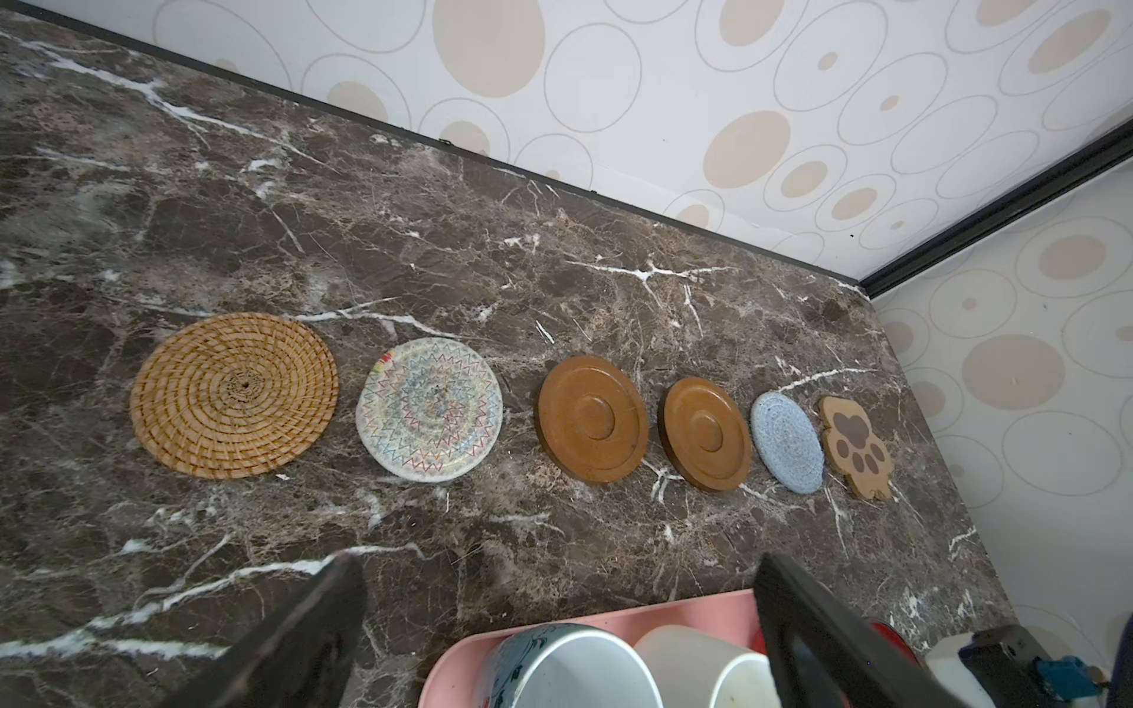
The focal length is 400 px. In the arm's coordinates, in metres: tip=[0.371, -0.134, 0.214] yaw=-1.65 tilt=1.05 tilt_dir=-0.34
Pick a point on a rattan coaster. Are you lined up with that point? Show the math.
Rattan coaster: pixel (233, 396)
Spot straight below the gripper: (428, 597)
Error right in the picture ≈ -0.138 m
Error up in the picture ≈ 0.104 m
Picture right, in the arm's axes = (cos(yaw), sin(yaw)) = (cos(-1.65), sin(-1.65)) = (-0.079, -0.997)
Picture up, in the arm's axes = (-sin(yaw), cos(yaw)) = (0.997, -0.079)
Move = error right × picture right + error up × picture up = -0.138 × (-0.079, -0.997) + 0.104 × (0.997, -0.079) = (0.115, 0.129) m
Target = tip + move = (0.371, -0.134) + (0.115, 0.129) = (0.486, -0.005) m
Length of the move = √(0.115² + 0.129²) = 0.173 m
Lined up (within 0.02 m)? 0.173 ≥ 0.02, so no
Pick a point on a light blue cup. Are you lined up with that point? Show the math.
Light blue cup: pixel (564, 682)
Spot straight below the gripper: (428, 597)
Error right in the picture ≈ 0.079 m
Error up in the picture ≈ -0.042 m
Picture right, in the arm's axes = (cos(yaw), sin(yaw)) = (cos(-1.65), sin(-1.65)) = (-0.079, -0.997)
Picture up, in the arm's axes = (-sin(yaw), cos(yaw)) = (0.997, -0.079)
Move = error right × picture right + error up × picture up = 0.079 × (-0.079, -0.997) + (-0.042) × (0.997, -0.079) = (-0.048, -0.075) m
Target = tip + move = (0.371, -0.134) + (-0.048, -0.075) = (0.323, -0.209) m
Length of the move = √((-0.048)² + (-0.075)²) = 0.089 m
Lined up (within 0.02 m)? 0.089 ≥ 0.02, so no
